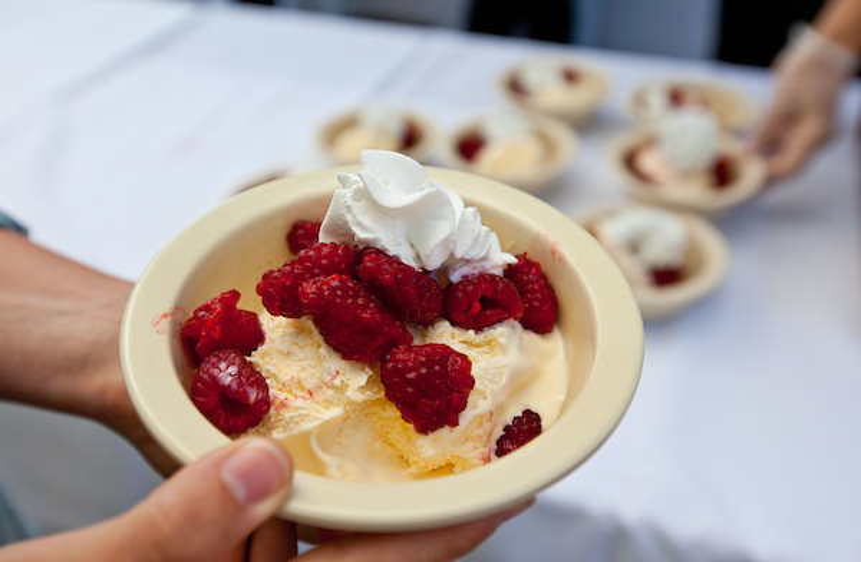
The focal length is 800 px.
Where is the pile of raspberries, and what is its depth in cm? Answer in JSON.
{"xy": [366, 330], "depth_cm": 21.0}
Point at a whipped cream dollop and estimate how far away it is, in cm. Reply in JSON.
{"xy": [411, 218], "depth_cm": 22.9}
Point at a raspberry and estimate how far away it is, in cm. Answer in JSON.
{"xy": [352, 317], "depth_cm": 20.8}
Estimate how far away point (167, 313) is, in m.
0.211
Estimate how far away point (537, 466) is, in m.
0.184
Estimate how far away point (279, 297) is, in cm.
21.6
